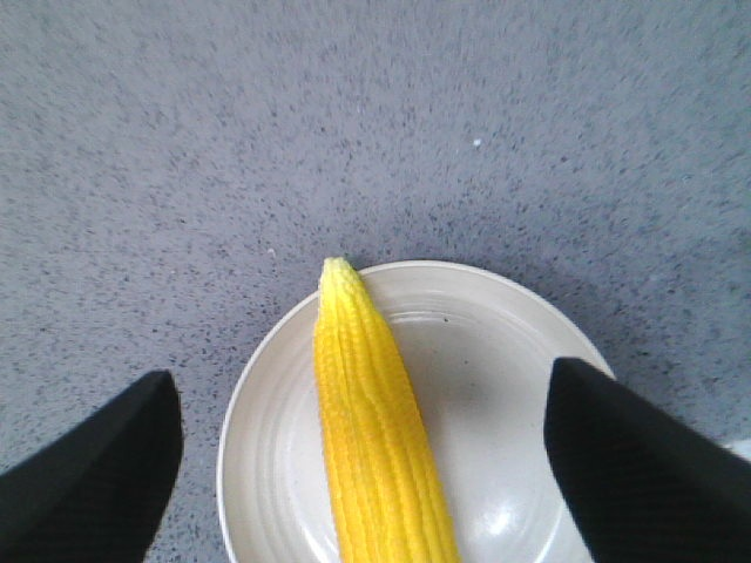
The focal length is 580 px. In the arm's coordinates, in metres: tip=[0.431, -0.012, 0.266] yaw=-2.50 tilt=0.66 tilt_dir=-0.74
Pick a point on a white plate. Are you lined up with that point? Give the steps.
White plate: pixel (481, 340)
Going straight down, the gripper lands at: (402, 411)
Error right in the picture ≈ 0.038 m
Error up in the picture ≈ 0.036 m
Picture right, in the arm's axes = (cos(yaw), sin(yaw)) = (cos(-2.50), sin(-2.50)) = (-0.801, -0.598)
Picture up, in the arm's axes = (-sin(yaw), cos(yaw)) = (0.598, -0.801)
Move = error right * picture right + error up * picture up = 0.038 * (-0.801, -0.598) + 0.036 * (0.598, -0.801) = (-0.009, -0.052) m
Target = tip + move = (0.431, -0.012) + (-0.009, -0.052) = (0.422, -0.064) m
Distance to move = sqrt((-0.009)^2 + (-0.052)^2) = 0.053 m
Lined up (within 0.02 m)? 0.053 >= 0.02, so no
